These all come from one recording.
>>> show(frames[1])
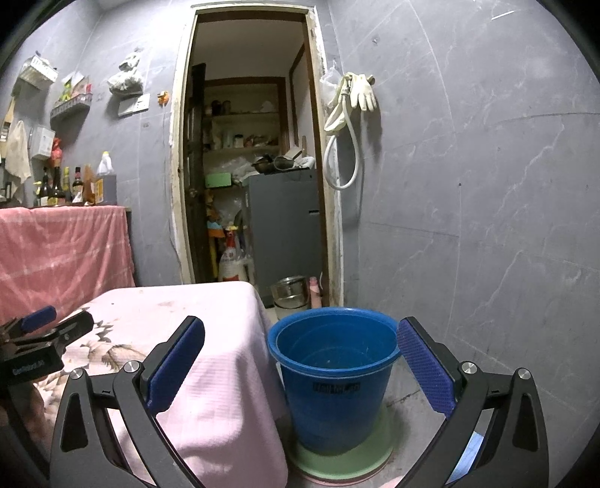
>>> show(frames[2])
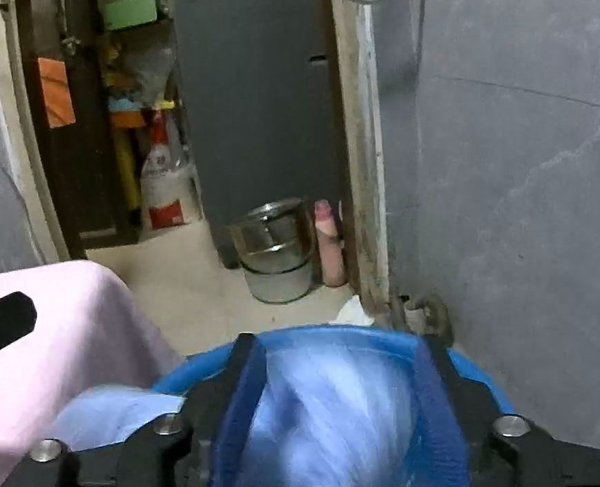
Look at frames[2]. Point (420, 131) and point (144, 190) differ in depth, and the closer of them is point (420, 131).
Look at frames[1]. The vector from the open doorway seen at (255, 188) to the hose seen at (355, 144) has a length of 0.66 m.
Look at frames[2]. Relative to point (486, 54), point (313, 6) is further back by 0.51 m.
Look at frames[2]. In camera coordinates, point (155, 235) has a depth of 1.67 m.
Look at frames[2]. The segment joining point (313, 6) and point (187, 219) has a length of 1.02 m.
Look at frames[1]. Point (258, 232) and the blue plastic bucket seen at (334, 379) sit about 1.15 m from each other.
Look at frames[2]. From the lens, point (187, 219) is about 1.74 m away.
